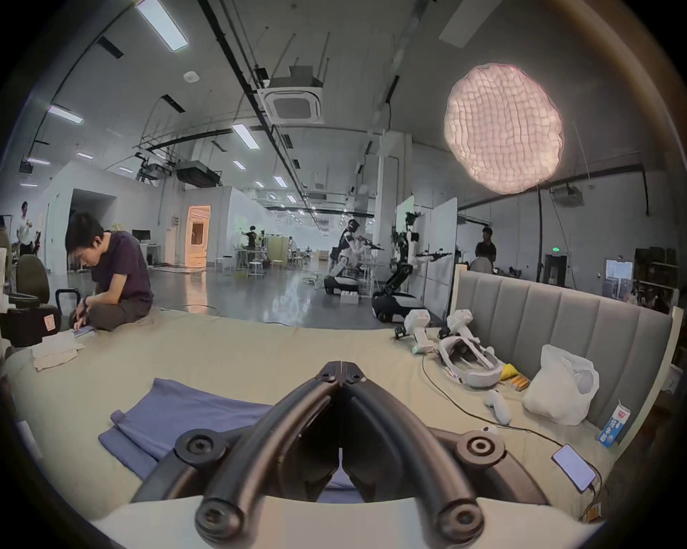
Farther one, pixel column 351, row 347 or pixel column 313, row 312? Of the pair pixel column 351, row 347 and pixel column 313, row 312, the one farther out is pixel column 313, row 312.
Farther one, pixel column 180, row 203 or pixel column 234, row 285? Of the pair pixel column 180, row 203 and pixel column 234, row 285, the one farther out is pixel column 180, row 203.
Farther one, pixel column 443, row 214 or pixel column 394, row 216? Of the pair pixel column 443, row 214 and pixel column 394, row 216, the one farther out is pixel column 394, row 216.
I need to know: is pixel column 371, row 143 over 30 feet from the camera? no
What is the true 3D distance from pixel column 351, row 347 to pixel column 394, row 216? Straight-line distance, pixel column 351, row 347 to pixel column 394, row 216: 18.5 feet.
